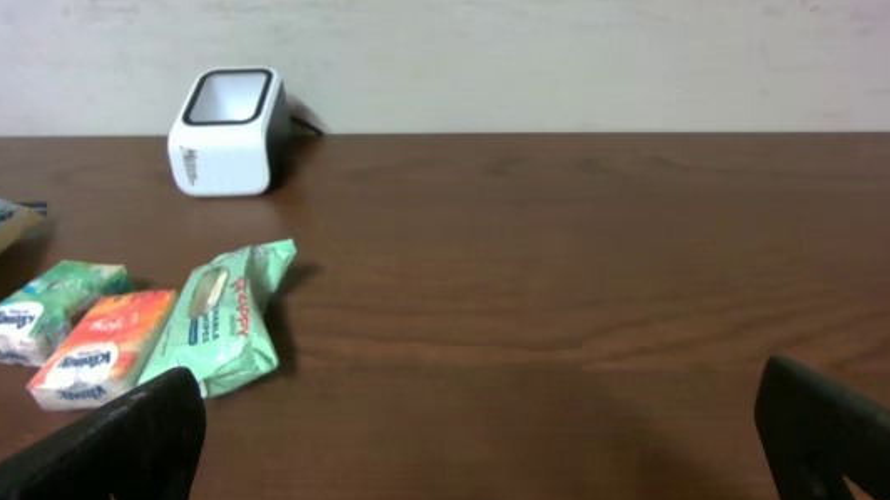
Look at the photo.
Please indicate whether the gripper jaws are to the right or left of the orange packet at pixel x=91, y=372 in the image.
right
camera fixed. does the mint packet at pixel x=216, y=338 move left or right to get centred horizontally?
right
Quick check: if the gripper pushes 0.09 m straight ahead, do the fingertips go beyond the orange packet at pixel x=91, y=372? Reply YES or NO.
NO
